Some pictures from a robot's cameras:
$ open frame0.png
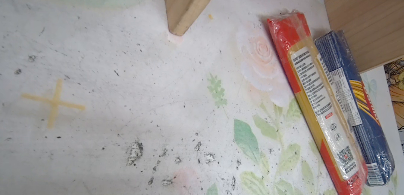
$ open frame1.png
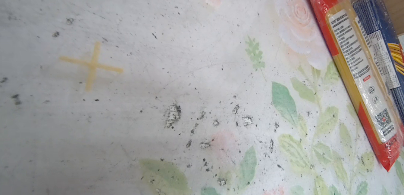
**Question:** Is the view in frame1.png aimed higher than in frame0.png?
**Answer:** no

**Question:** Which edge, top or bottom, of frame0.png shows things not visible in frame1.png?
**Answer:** top

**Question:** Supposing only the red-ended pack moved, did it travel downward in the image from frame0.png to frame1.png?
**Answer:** no

